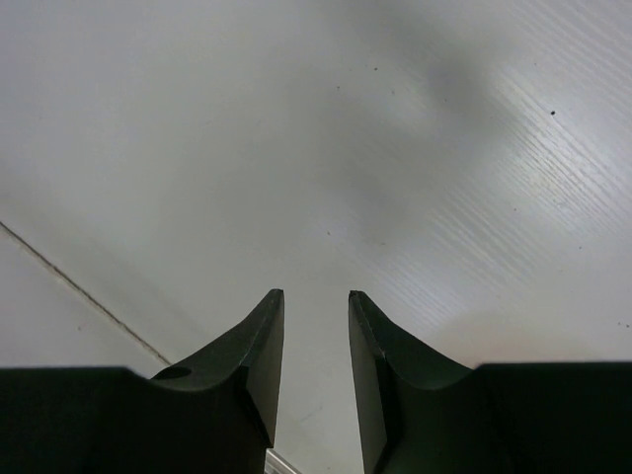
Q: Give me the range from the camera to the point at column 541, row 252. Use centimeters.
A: 25.1 centimeters
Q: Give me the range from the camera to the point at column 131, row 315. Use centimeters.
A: 39.1 centimeters
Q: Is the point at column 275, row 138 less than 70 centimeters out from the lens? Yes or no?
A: yes
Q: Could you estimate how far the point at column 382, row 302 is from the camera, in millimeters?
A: 300 millimeters
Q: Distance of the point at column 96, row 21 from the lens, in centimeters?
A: 28.5 centimeters
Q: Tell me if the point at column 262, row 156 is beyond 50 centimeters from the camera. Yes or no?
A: no
